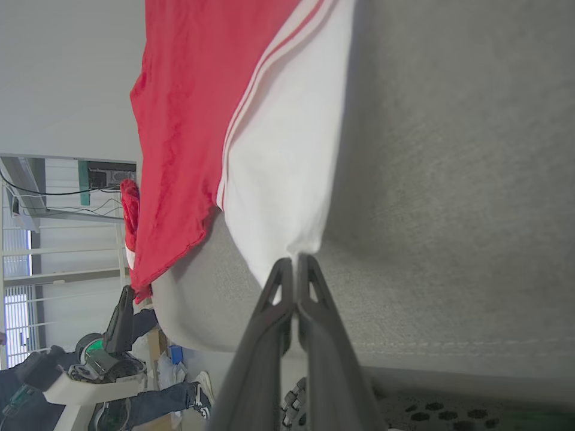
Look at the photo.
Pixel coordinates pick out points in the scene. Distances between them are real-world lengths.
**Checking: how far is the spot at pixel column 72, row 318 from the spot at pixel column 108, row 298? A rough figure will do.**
27 cm

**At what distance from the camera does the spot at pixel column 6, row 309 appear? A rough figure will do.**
201 cm

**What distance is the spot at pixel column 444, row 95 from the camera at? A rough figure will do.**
9 cm

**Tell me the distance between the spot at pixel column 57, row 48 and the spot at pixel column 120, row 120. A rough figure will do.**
29 cm

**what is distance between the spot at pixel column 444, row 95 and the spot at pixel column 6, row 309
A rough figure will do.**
289 cm

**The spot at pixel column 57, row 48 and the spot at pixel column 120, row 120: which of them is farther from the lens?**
The spot at pixel column 120, row 120

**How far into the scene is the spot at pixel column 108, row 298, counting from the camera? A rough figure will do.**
239 cm

